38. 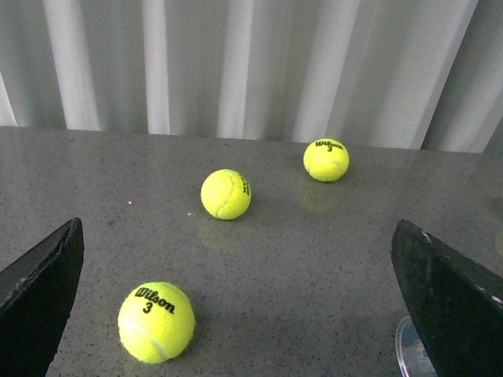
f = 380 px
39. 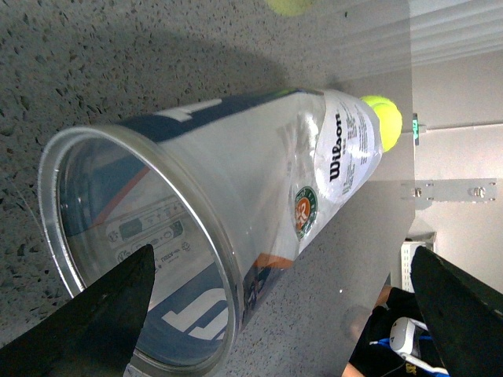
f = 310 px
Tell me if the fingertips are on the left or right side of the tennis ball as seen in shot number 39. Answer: Left
